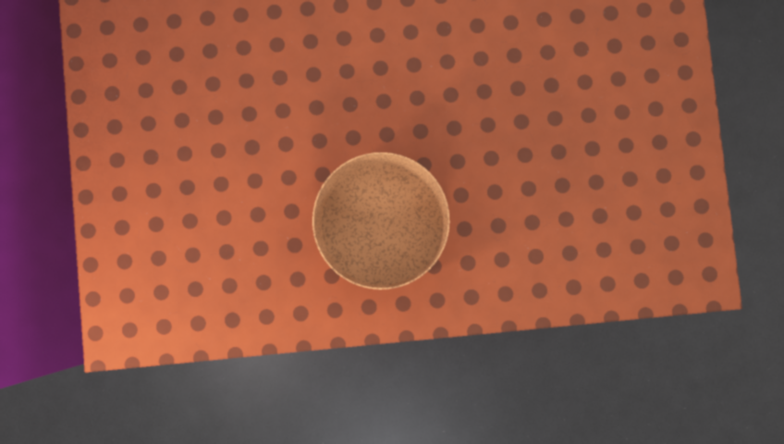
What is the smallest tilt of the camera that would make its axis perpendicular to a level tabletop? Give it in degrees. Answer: 4
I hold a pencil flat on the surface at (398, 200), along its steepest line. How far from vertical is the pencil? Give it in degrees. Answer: 90
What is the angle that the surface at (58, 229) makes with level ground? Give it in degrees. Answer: 90
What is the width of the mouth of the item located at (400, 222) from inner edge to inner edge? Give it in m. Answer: 0.162
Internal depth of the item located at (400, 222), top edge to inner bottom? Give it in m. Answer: 0.081
